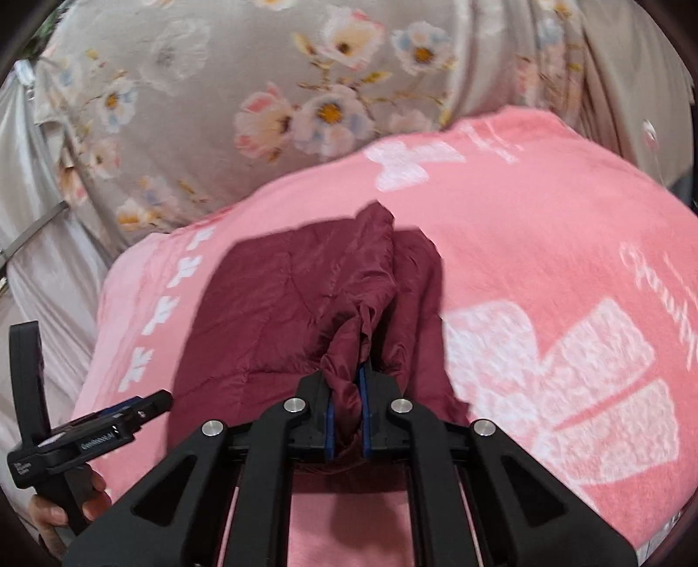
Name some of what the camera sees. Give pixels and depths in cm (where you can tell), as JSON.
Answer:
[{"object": "jacket", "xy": [271, 314]}, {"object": "pink blanket", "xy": [545, 262], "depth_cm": 24.6}, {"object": "grey floral curtain", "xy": [262, 87], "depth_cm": 50.4}]

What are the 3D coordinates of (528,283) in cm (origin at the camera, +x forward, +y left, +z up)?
(23.7, -18.9, -0.2)

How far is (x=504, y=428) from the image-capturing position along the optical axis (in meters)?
0.157

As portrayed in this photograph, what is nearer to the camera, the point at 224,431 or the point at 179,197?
the point at 224,431

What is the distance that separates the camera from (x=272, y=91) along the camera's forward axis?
0.520 metres

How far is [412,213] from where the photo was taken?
1.345 feet

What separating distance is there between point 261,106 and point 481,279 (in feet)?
2.073

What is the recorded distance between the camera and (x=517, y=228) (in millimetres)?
301

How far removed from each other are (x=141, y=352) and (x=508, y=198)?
73.2 centimetres

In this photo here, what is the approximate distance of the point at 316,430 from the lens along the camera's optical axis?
0.225 feet

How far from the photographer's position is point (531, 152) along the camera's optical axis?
43.5cm

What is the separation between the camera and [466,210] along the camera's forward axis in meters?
0.366

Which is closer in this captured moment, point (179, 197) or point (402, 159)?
point (402, 159)

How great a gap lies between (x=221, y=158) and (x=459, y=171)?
0.605m

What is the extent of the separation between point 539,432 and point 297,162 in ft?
2.571

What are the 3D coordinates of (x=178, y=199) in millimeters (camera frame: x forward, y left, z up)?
(695, 538, 261)

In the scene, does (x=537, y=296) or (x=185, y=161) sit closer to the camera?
(x=537, y=296)

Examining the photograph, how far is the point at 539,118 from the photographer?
49.9cm
